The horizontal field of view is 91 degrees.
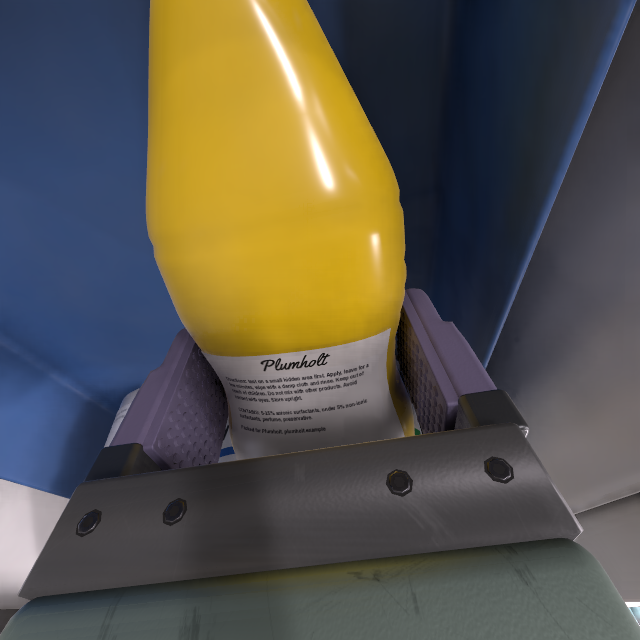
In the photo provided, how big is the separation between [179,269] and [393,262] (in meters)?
0.059

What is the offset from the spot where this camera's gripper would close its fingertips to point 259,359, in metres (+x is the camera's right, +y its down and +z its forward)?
(-0.013, 0.002, -0.036)

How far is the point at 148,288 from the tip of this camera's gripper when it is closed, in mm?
121

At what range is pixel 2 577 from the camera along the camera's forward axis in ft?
1.142

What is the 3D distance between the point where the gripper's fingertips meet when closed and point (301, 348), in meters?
0.039

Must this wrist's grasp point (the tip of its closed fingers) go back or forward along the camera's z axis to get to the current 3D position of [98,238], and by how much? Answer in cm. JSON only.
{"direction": "forward", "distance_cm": 3.4}

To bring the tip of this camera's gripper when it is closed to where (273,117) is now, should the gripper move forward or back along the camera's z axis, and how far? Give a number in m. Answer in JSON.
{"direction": "back", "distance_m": 0.061}

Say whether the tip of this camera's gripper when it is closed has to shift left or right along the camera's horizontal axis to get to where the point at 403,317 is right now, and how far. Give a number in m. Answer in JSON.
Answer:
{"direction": "right", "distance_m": 0.035}

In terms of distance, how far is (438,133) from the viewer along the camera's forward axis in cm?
13.9

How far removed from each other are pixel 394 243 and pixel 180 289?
62mm

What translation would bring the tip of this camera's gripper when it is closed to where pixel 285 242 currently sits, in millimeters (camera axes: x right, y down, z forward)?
(-3, -29, -54)

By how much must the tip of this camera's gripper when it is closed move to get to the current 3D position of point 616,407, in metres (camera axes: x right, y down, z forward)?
(0.132, 0.028, 0.002)

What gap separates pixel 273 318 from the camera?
0.285 ft

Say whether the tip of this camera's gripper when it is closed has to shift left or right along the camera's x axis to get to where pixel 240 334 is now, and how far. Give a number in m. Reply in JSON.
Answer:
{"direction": "left", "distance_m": 0.018}

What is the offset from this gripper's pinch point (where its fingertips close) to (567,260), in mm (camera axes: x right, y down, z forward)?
(127, -39, 22)

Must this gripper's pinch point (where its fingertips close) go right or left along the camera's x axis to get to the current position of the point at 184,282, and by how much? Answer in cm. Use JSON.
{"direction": "left", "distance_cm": 3.2}

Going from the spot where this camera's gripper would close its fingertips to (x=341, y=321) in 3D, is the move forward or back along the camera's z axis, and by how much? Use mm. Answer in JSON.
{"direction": "back", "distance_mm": 43}

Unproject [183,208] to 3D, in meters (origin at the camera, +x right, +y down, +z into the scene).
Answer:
(-0.034, -0.028, 0.078)

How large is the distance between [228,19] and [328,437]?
11.4cm

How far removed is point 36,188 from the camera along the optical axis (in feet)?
0.471
